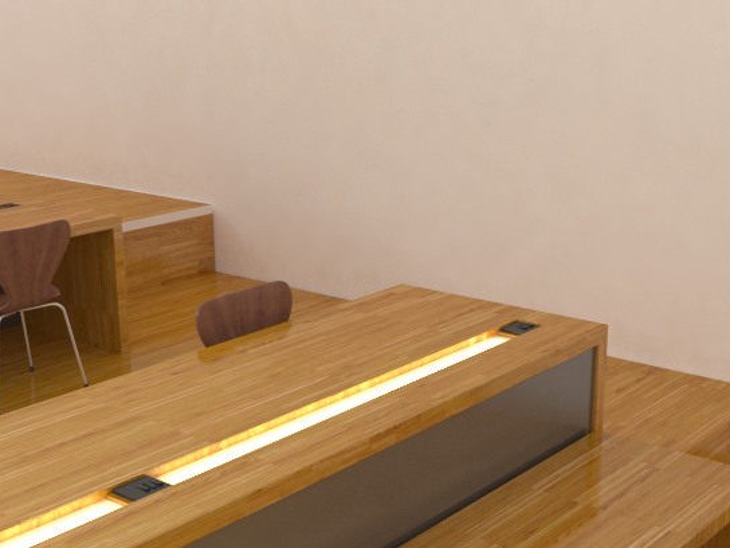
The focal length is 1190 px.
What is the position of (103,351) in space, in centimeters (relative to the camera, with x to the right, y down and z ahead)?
(-114, 34, 521)

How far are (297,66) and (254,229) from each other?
3.03 ft

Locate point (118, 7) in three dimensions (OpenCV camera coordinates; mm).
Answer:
(-1367, -1477, 6688)

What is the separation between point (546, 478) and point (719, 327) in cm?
188

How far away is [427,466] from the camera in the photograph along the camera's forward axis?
112 inches

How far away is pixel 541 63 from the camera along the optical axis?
505cm

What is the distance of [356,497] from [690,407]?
223 cm

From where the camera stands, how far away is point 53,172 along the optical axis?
7381mm

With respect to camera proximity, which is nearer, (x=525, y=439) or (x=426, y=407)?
(x=426, y=407)

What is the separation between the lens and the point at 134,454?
254 centimetres

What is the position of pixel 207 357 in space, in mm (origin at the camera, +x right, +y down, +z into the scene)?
(-422, 225, 3183)

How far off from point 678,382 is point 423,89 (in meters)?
1.76

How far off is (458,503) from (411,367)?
1.25 feet

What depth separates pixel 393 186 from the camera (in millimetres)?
5686

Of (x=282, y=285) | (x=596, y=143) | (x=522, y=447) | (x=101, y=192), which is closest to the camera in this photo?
(x=522, y=447)

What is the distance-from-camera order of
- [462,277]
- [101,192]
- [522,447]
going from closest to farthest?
[522,447] < [462,277] < [101,192]

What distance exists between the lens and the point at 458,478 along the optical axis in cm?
298

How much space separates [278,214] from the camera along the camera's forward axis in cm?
621

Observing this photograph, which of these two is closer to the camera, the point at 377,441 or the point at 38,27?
the point at 377,441

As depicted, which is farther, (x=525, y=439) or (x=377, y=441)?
(x=525, y=439)

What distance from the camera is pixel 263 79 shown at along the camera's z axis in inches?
240

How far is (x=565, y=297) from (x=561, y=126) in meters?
0.74

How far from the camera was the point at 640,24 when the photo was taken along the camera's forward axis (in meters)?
4.74
